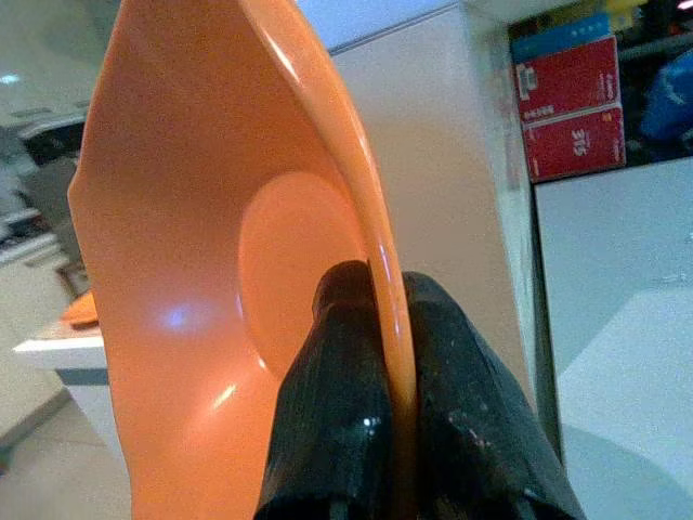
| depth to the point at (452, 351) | 6.2 cm |
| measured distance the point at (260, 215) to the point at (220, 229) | 2.4 cm |
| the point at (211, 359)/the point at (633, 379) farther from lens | the point at (633, 379) |
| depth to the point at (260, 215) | 16.1 cm |
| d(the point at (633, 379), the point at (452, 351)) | 33.3 cm |
